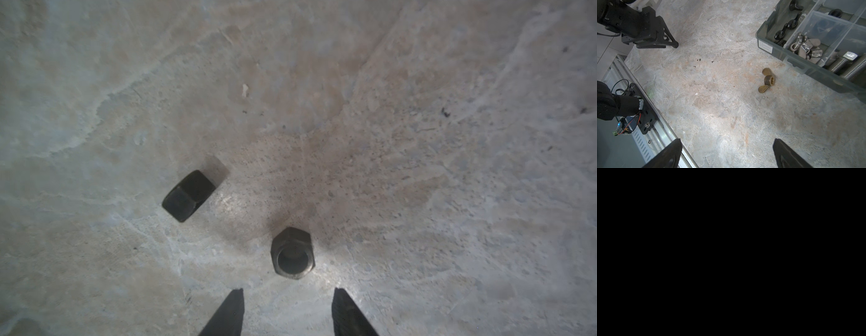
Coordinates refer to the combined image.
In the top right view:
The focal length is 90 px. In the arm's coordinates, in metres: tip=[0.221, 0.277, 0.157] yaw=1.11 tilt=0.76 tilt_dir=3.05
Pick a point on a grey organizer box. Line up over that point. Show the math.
Grey organizer box: at (801, 68)
Spot straight below the gripper: (745, 125)
Gap right in the image ≈ 0.118 m
Gap up in the image ≈ 0.108 m
Image right, in the arm's axes = (cos(yaw), sin(yaw)) = (cos(1.11), sin(1.11)) = (0.445, 0.896)
Image up, in the arm's axes = (-sin(yaw), cos(yaw)) = (-0.896, 0.445)
Move = gap right × image right + gap up × image up = 0.118 × (0.445, 0.896) + 0.108 × (-0.896, 0.445) = (-0.044, 0.154) m
Goal = tip + move = (0.221, 0.277) + (-0.044, 0.154) = (0.177, 0.431) m
Distance to move = √((-0.044)² + 0.154²) = 0.160 m
Lined up before moving (within 0.02 m)? 0.160 ≥ 0.02, so no
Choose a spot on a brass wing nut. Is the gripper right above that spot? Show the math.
Brass wing nut: at (766, 80)
Spot straight below the gripper: (745, 125)
Gap right in the image ≈ 0.056 m
Gap up in the image ≈ 0.095 m
Image right, in the arm's axes = (cos(yaw), sin(yaw)) = (cos(1.11), sin(1.11)) = (0.445, 0.896)
Image up, in the arm's axes = (-sin(yaw), cos(yaw)) = (-0.896, 0.445)
Move = gap right × image right + gap up × image up = 0.056 × (0.445, 0.896) + 0.095 × (-0.896, 0.445) = (-0.060, 0.092) m
Goal = tip + move = (0.221, 0.277) + (-0.060, 0.092) = (0.161, 0.369) m
Distance to move = √((-0.060)² + 0.092²) = 0.110 m
Lined up (within 0.02 m)? 0.110 ≥ 0.02, so no
